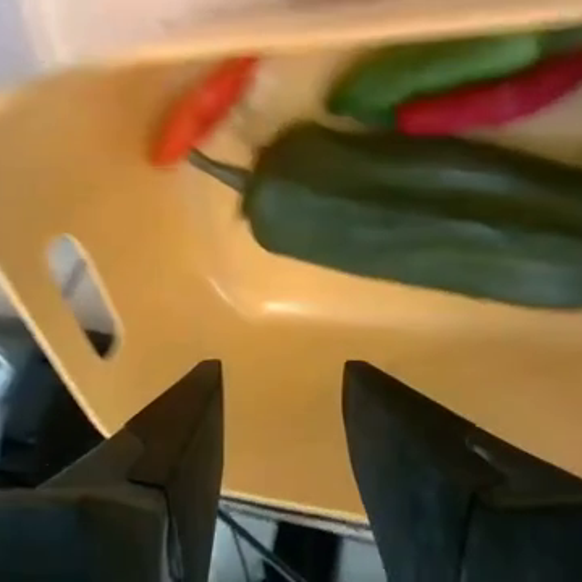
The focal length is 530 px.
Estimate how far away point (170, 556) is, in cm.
6.2
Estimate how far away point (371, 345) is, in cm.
20.6
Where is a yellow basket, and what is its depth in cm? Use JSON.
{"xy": [131, 307], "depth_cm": 18.3}
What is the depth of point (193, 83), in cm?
16.4
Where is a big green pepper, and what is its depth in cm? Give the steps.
Location: (472, 219)
Edge pixels: (452, 292), (479, 142)
Apparent size = sqrt((479 - 452)**2 + (292 - 142)**2) = 152 px
True size ~ 4.2 cm
Distance from the camera = focal length * true size / apparent size = 530 * 4.2 / 152 = 14.6 cm
